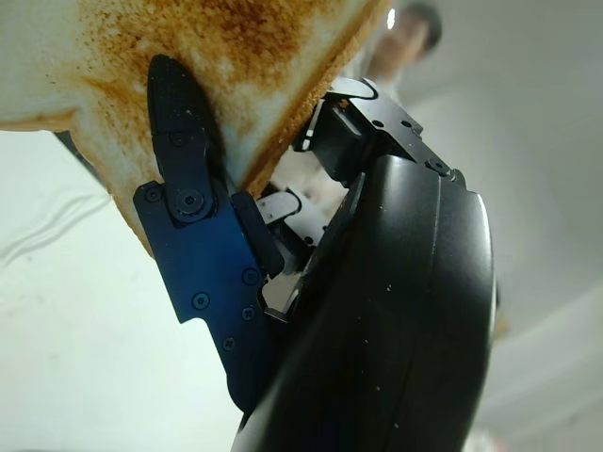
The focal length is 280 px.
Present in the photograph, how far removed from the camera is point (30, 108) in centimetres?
10.9

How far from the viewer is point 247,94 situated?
0.316ft

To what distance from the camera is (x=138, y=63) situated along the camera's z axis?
100mm

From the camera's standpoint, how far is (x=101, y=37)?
0.10m

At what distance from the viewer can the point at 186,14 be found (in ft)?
0.30

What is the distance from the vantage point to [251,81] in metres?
0.10
